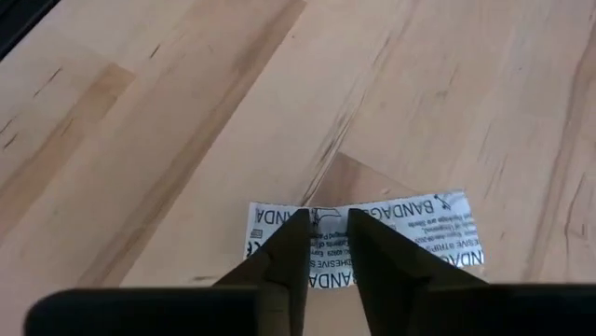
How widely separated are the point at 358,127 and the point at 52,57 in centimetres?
10.3

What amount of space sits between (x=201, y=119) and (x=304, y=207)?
4.2 cm

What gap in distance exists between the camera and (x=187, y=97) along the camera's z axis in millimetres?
96

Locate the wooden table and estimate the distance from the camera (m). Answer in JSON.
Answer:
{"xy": [186, 121], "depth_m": 0.094}

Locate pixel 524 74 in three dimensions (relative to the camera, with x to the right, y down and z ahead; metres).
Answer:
(0.082, -0.034, 0.110)

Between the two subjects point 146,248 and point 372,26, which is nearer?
point 146,248

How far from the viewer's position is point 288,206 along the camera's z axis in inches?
3.63

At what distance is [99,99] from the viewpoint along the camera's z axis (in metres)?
0.094

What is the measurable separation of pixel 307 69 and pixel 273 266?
2.62 inches

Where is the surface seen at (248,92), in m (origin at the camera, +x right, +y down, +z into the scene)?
(-0.018, -0.024, 0.099)

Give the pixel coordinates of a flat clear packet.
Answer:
(424, 232)

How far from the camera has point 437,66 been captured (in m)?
0.105

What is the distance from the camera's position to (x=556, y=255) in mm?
100

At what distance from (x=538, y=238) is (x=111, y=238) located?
0.441ft

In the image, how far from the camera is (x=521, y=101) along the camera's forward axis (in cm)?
10.8

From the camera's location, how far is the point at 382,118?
0.100 meters

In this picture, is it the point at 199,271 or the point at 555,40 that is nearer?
the point at 199,271

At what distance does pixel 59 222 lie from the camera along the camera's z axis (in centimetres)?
8.5
